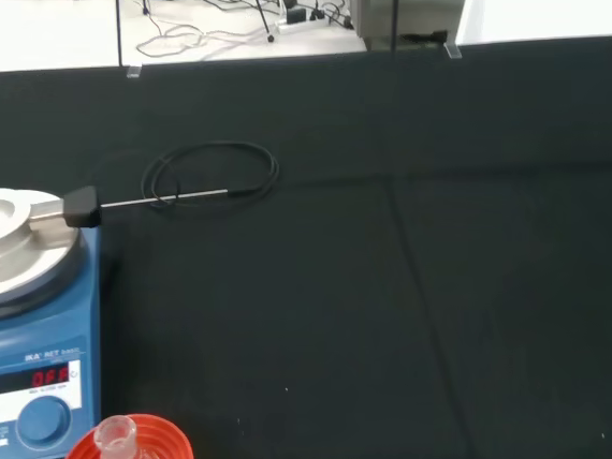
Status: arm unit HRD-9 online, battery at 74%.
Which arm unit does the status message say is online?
HRD-9
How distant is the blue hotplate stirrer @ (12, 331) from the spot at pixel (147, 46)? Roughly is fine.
Close to 216 centimetres.
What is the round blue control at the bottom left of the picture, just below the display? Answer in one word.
Knob
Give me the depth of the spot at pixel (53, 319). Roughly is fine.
55 centimetres or so.
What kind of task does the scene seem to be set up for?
It looks like a laboratory task involving heating or stirring.
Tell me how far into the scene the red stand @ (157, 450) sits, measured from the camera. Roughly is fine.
48 centimetres, roughly.
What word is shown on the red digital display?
It reads OFF.
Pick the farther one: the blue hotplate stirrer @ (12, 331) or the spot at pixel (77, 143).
The spot at pixel (77, 143) is the more distant one.
